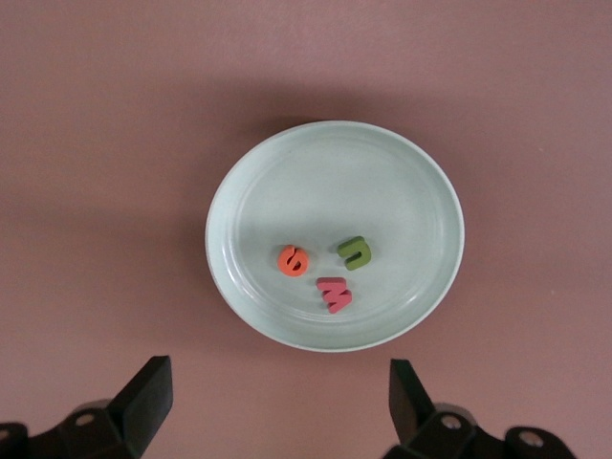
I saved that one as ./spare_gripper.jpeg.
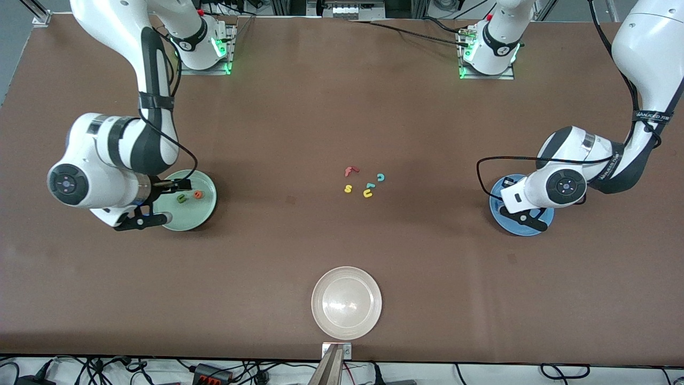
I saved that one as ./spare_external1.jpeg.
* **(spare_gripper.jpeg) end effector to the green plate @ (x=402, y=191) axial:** 13 centimeters
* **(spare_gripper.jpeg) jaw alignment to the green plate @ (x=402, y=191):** Right by 8 centimeters; up by 8 centimeters
